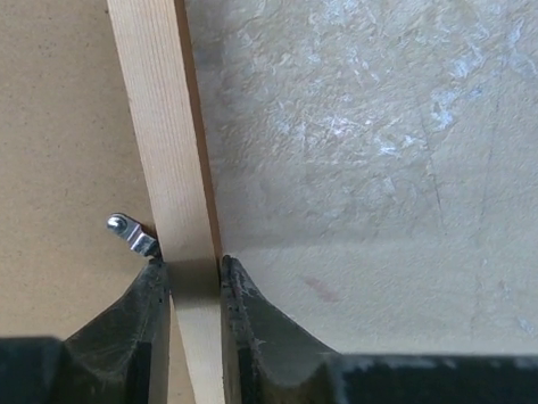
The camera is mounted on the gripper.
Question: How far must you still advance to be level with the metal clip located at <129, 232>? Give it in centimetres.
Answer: 1.2 centimetres.

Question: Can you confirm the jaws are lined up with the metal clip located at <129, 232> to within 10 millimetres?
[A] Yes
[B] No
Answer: B

